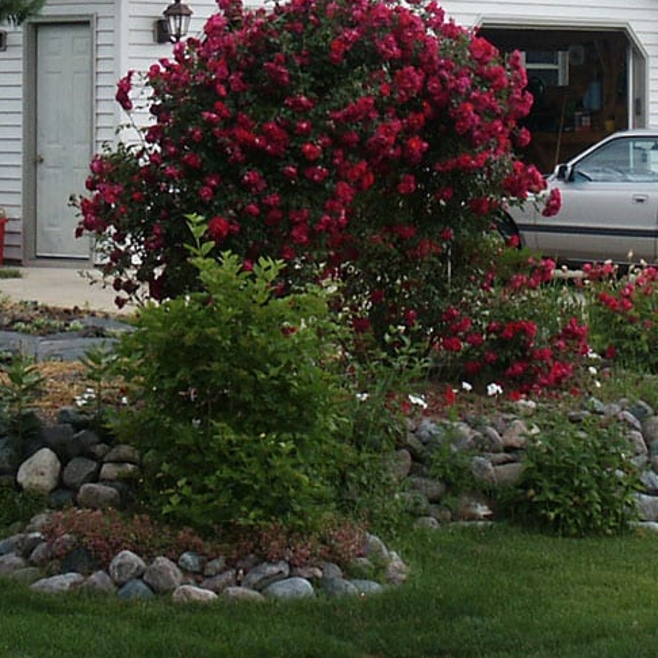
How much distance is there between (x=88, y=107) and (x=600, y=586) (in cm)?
1053

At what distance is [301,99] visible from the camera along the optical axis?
10355 mm

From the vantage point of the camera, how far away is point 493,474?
10.3 metres

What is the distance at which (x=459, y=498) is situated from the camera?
33.0 ft

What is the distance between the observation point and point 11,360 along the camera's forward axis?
10.5 meters

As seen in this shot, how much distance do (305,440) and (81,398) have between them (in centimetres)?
220

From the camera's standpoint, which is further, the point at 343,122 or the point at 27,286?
the point at 27,286

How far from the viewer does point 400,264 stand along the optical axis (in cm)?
1113

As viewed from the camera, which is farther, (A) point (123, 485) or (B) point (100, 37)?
(B) point (100, 37)

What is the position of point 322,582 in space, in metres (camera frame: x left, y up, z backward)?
(0.03, -1.09, -8.70)

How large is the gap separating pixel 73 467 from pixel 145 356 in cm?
88

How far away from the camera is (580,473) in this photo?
9.97 meters

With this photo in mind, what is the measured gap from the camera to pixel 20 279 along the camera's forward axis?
17.6 m

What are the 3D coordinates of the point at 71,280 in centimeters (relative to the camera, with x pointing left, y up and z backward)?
(228, 42, -1752)

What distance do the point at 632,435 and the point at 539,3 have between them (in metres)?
12.1

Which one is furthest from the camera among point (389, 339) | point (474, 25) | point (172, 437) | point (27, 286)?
point (474, 25)

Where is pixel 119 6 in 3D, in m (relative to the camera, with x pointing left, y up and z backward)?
(1.91, 2.95, -17.94)

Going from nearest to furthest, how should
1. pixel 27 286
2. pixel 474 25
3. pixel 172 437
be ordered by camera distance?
pixel 172 437 → pixel 27 286 → pixel 474 25

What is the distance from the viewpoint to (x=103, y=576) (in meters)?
8.66

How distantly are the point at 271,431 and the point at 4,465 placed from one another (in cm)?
159

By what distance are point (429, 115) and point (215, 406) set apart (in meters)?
2.59

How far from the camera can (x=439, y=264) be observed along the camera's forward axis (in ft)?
36.9
